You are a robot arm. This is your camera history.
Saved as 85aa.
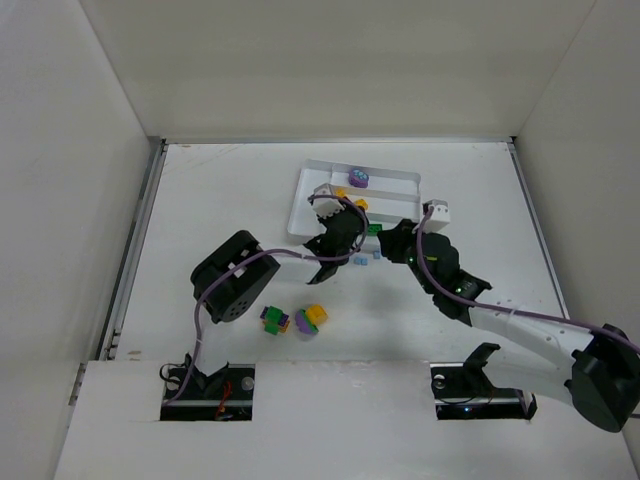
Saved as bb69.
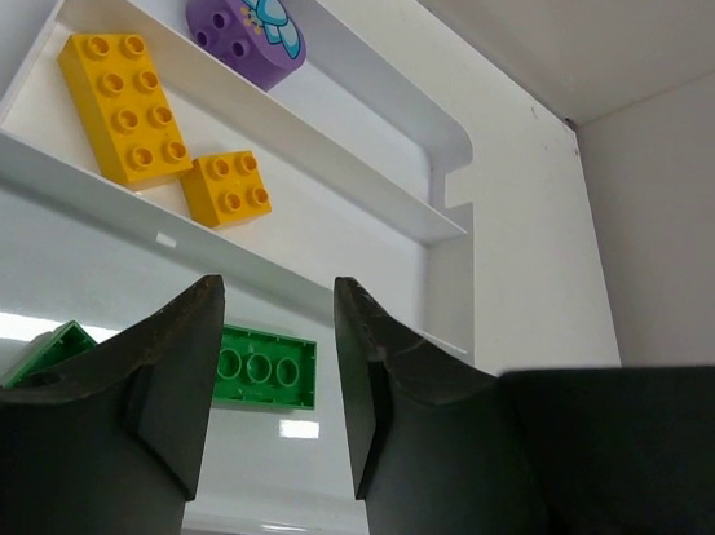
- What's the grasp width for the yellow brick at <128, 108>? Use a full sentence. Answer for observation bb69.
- The yellow brick at <128, 108> has a width of 36 millimeters.
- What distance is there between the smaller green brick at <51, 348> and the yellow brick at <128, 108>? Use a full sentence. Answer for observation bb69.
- Measured point to point, the smaller green brick at <51, 348> and the yellow brick at <128, 108> are 96 millimeters apart.
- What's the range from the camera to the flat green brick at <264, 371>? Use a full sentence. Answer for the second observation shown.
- The distance from the camera to the flat green brick at <264, 371> is 225 millimeters.
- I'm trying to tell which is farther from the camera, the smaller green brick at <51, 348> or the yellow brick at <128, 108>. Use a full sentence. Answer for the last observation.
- Comparing the yellow brick at <128, 108> and the smaller green brick at <51, 348>, the more distant object is the yellow brick.
